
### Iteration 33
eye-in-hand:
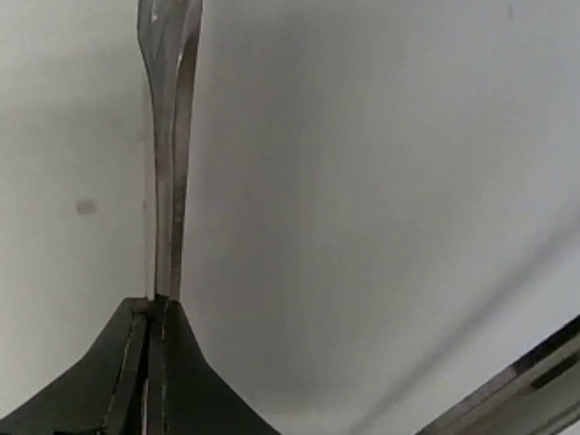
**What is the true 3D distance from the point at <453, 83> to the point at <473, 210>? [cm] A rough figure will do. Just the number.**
3

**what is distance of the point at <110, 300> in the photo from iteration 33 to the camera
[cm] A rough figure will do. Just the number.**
16

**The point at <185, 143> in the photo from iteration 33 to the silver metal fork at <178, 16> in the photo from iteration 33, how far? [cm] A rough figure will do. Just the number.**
3


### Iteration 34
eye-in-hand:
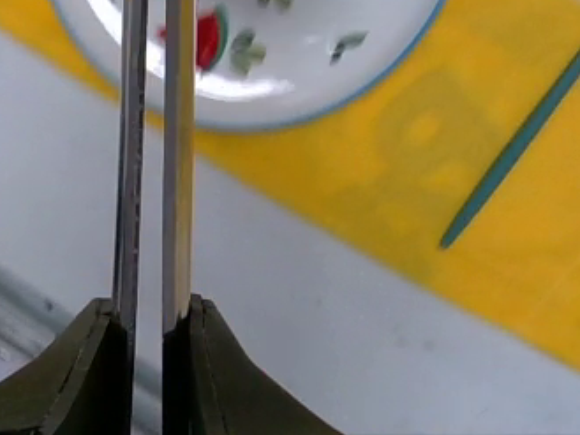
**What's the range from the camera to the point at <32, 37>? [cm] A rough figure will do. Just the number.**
36

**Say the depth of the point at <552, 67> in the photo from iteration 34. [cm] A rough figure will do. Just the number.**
36

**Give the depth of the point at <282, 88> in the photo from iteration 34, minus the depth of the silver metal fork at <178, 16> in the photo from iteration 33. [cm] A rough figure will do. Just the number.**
23

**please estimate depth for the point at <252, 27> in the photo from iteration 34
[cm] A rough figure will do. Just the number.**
35

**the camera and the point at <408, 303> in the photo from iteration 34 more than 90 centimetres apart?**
No

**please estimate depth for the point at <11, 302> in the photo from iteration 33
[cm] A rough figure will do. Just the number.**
16

